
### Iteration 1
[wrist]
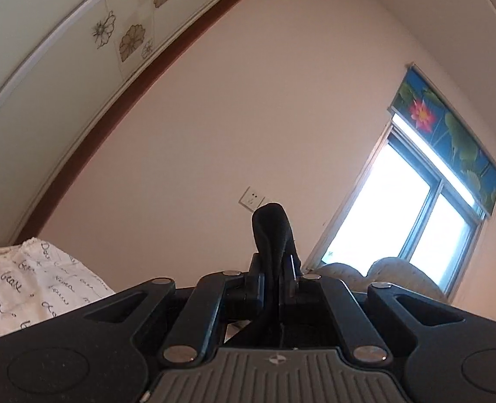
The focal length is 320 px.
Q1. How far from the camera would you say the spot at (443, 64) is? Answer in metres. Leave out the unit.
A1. 1.94


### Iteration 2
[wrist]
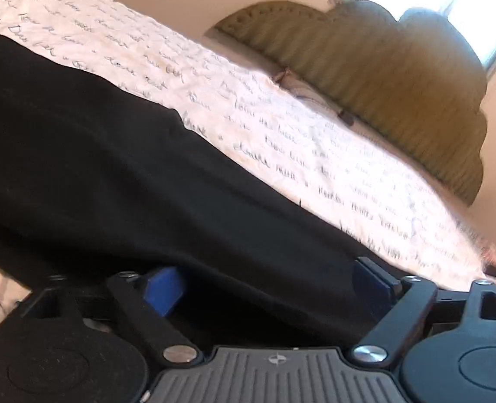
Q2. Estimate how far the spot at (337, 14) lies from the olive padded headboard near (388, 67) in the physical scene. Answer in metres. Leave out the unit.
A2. 0.40


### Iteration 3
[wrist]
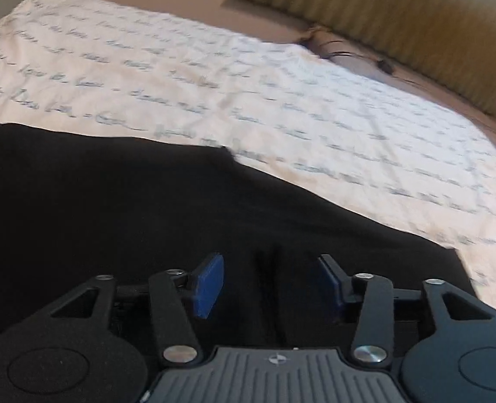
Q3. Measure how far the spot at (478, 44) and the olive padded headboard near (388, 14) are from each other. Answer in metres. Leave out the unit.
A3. 0.65

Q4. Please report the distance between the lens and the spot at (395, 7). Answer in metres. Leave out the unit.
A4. 1.22

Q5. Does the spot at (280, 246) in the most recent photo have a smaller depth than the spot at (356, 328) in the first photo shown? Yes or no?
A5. No.

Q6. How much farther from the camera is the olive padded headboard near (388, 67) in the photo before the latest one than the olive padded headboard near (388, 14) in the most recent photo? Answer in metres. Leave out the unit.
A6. 0.22

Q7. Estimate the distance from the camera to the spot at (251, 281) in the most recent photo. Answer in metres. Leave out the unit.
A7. 0.22

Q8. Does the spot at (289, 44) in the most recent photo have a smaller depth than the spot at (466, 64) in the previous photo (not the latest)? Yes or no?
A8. Yes.

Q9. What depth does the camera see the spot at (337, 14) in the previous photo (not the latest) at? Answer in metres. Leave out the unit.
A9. 1.30

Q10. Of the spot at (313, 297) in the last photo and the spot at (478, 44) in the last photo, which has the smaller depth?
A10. spot at (313, 297) in the last photo

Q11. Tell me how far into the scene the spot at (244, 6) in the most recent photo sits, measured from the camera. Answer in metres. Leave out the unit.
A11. 1.26

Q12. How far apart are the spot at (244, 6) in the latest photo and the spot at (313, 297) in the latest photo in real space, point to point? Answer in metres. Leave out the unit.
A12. 1.40

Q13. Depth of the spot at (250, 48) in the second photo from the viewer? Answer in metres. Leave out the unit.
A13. 1.41

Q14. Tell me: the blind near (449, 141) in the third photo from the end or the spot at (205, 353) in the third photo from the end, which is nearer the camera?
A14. spot at (205, 353) in the third photo from the end

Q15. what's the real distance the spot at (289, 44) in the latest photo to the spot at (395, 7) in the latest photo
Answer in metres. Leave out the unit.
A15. 0.97

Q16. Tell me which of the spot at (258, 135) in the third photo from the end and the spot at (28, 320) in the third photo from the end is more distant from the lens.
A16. spot at (258, 135) in the third photo from the end

